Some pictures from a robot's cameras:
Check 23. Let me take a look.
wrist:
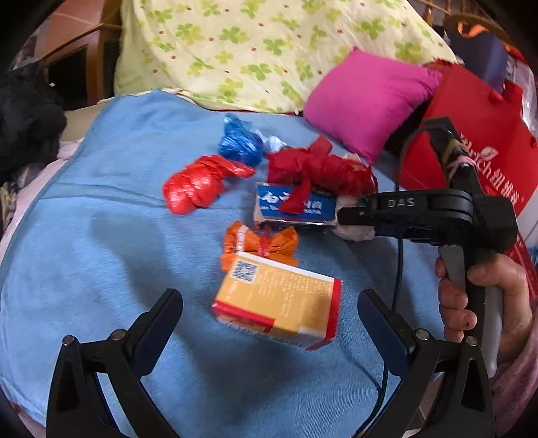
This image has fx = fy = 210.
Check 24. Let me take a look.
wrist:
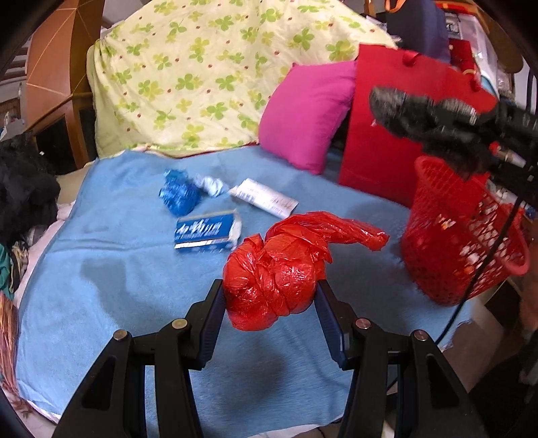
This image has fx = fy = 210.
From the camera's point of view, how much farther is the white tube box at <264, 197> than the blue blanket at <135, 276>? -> 9.4 centimetres
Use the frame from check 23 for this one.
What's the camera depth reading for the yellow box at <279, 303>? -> 12.9 centimetres
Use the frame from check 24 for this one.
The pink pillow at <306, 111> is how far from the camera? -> 46.2 centimetres
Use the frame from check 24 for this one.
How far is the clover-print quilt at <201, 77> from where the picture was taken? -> 76.5 centimetres
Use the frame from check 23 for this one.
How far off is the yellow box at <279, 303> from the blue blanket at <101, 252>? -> 19.2 centimetres
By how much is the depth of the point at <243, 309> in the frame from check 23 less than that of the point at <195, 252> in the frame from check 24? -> 15.9 centimetres
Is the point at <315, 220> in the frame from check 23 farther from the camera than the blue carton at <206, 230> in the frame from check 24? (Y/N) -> N
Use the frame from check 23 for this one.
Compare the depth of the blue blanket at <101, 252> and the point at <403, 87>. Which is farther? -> the point at <403, 87>
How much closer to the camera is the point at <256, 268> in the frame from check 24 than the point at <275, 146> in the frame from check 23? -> 21.4 centimetres
